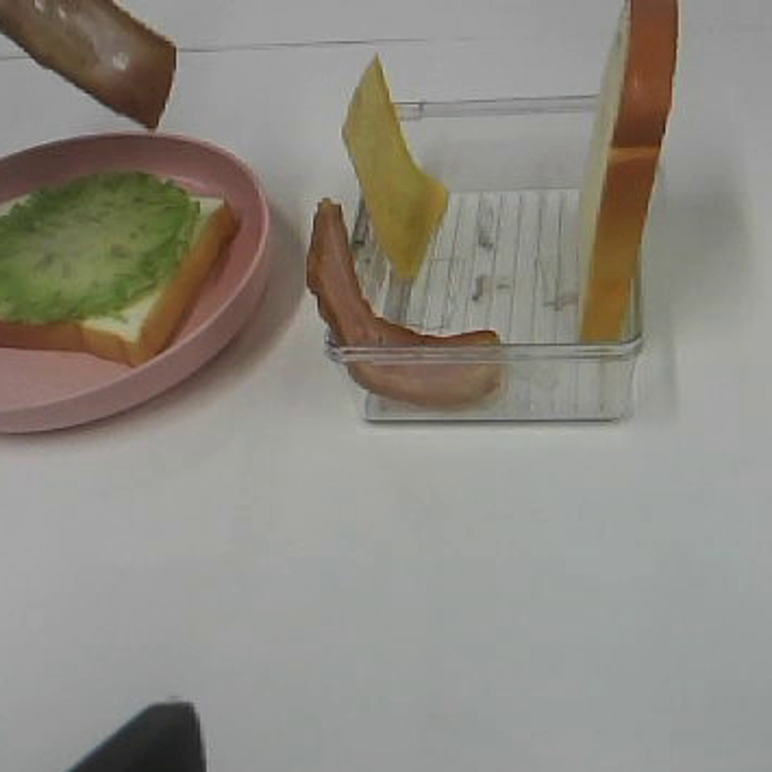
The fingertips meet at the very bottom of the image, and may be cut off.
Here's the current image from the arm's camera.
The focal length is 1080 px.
the bread slice at (127,338) lateral offset from jaws: left 157 millimeters
the brown bacon strip at (440,386) offset from gripper (L/R): left 16 millimeters
the bread slice at (127,338) depth (from camera): 491 millimeters
the brown bacon strip at (440,386) depth: 462 millimeters
